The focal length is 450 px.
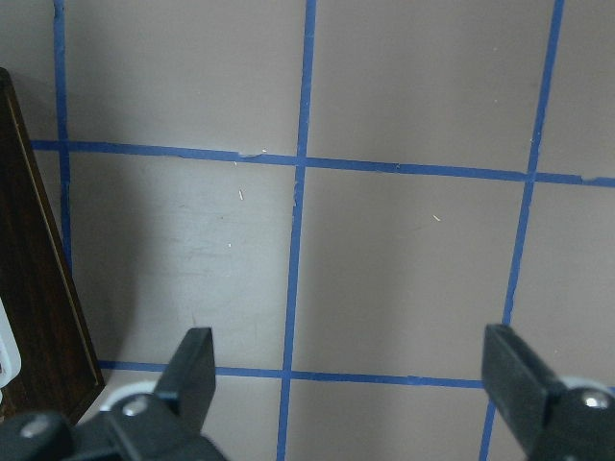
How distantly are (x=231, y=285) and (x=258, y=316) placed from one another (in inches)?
1.76

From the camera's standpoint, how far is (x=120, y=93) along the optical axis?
1.431 feet

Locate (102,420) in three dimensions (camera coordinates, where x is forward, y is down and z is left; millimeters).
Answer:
(99, 42, 47)

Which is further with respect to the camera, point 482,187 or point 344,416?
point 344,416

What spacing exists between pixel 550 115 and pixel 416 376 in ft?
1.017

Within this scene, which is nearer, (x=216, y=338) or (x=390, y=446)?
(x=216, y=338)

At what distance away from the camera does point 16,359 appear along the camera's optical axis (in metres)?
0.325

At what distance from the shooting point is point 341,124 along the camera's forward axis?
44.6 cm

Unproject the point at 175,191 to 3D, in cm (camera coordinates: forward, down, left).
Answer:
(45.7, -3.8, 14.2)

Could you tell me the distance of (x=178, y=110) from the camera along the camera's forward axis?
44.1 centimetres

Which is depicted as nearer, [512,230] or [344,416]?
[512,230]

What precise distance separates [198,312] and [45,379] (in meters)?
0.149

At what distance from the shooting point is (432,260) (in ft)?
1.567

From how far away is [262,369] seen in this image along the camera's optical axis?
1.640 ft

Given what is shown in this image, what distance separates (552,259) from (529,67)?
200 mm

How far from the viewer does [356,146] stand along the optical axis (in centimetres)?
45.1

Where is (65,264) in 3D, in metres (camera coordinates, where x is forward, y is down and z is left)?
(0.462, 0.037, 0.257)

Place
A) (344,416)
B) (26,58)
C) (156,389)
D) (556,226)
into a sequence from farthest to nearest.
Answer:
(344,416) → (556,226) → (26,58) → (156,389)

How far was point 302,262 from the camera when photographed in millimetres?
475

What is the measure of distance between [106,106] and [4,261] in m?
0.170

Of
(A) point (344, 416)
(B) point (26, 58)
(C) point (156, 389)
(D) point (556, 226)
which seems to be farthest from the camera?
(A) point (344, 416)

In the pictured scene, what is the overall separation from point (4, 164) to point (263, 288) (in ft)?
0.872

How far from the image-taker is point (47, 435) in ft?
0.287
